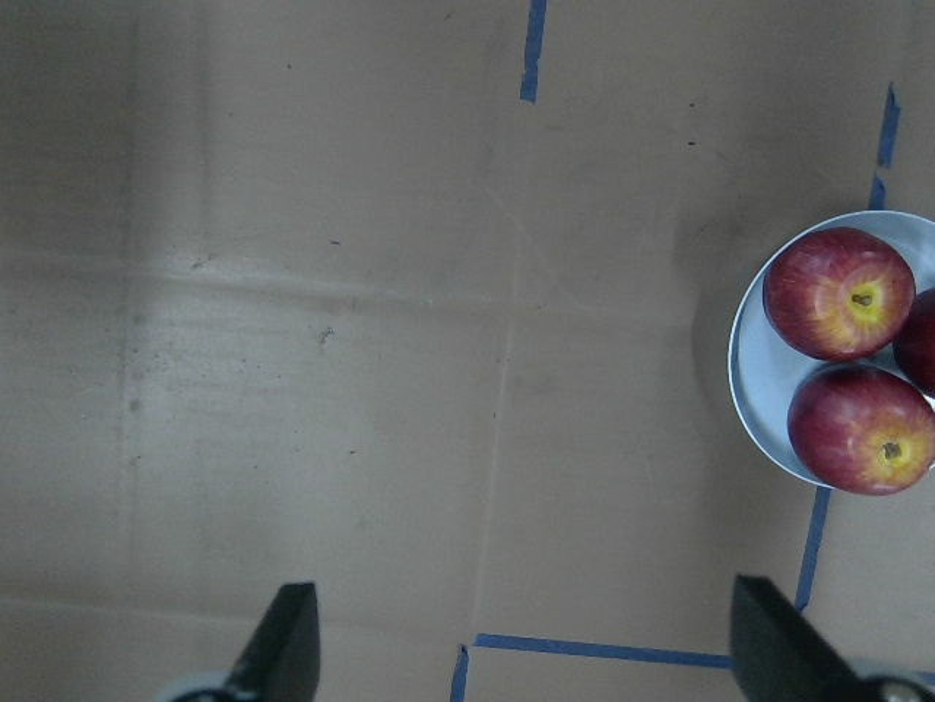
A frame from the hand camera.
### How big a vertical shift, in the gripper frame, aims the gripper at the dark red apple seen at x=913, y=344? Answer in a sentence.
I'd say 3.8 cm up.

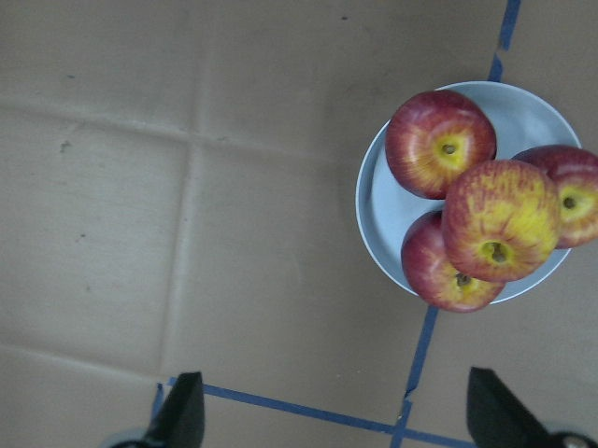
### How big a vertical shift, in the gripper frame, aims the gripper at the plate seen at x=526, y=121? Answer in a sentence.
I'd say 12.2 cm up.

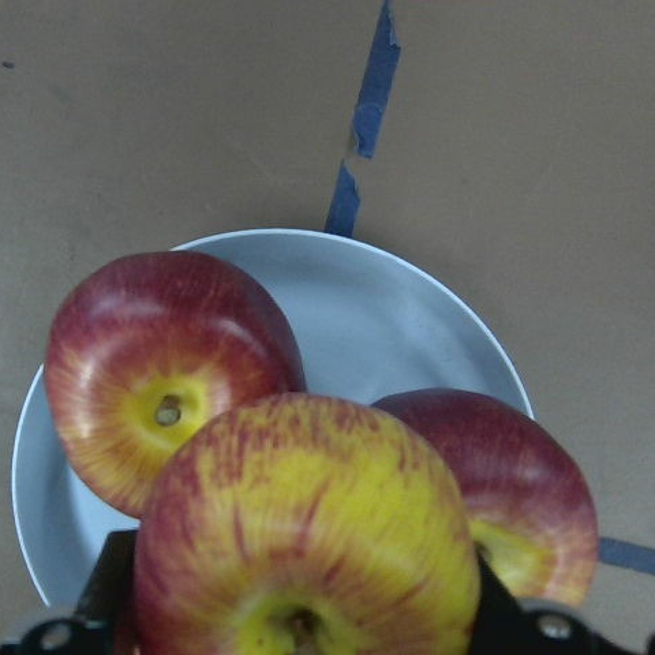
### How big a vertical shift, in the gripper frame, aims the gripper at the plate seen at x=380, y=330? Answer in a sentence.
I'd say 5.1 cm up.

